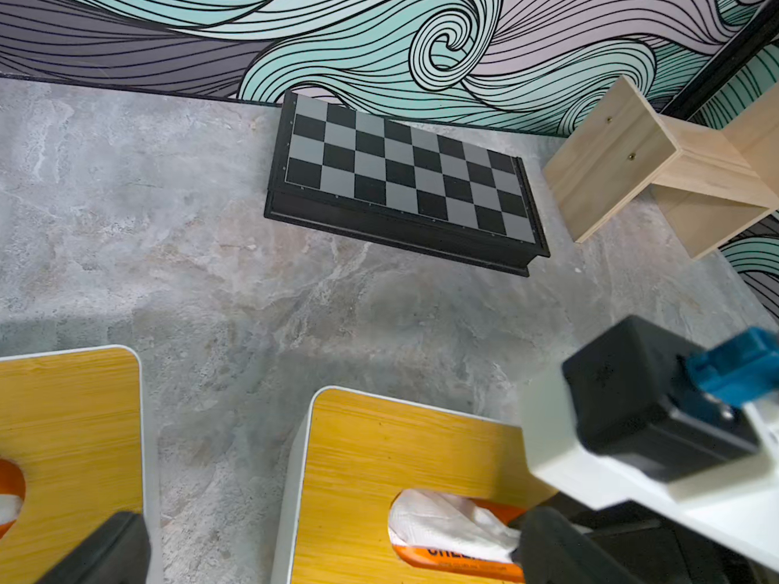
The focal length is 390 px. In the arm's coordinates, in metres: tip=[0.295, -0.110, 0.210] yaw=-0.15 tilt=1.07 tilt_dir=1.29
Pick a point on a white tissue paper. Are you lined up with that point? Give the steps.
White tissue paper: at (431, 521)
Spot straight below the gripper: (263, 564)
Error right in the picture ≈ 0.090 m
Error up in the picture ≈ 0.019 m
Picture right, in the arm's axes = (cos(yaw), sin(yaw)) = (cos(-0.15), sin(-0.15)) = (0.989, -0.149)
Picture up, in the arm's axes = (-sin(yaw), cos(yaw)) = (0.149, 0.989)
Move = error right · picture right + error up · picture up = 0.090 · (0.989, -0.149) + 0.019 · (0.149, 0.989) = (0.092, 0.005) m
New position = tip + move = (0.295, -0.110) + (0.092, 0.005) = (0.387, -0.105) m
Length of the move = √(0.092² + 0.005²) = 0.092 m
Lined up (within 0.02 m)? 0.092 ≥ 0.02, so no
